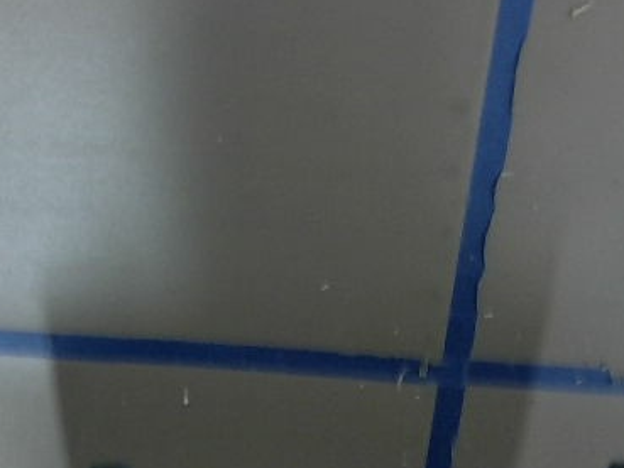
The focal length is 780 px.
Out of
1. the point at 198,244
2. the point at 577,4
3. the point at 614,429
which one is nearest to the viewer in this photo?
the point at 577,4

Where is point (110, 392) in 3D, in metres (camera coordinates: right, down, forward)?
(-0.076, 0.060, 0.292)

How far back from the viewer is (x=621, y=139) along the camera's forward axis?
261 millimetres

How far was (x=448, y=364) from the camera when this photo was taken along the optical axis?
287 millimetres

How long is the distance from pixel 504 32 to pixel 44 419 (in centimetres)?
21.6

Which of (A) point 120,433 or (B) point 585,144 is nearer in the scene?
(B) point 585,144

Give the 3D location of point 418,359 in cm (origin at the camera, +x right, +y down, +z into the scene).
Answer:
(3.9, 4.6, 28.6)

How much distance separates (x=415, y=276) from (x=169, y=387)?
10.1cm

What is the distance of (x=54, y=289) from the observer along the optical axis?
280mm

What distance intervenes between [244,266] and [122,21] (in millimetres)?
90

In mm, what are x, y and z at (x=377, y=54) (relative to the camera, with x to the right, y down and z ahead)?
(21, -57, 254)

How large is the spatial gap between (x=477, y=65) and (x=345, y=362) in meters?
0.114

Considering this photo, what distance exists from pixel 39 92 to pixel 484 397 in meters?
0.190

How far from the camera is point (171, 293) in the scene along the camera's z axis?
27.9 centimetres

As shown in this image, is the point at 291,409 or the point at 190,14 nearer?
the point at 190,14

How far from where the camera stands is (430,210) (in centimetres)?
26.9

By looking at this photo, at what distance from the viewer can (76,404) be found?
29.4cm

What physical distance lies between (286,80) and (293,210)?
0.143 feet

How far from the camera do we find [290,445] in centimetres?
29.8

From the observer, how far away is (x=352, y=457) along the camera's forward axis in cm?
29.9

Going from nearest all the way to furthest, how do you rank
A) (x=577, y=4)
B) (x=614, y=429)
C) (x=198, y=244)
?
(x=577, y=4)
(x=198, y=244)
(x=614, y=429)

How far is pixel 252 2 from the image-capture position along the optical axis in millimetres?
250

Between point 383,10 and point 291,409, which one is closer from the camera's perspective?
point 383,10
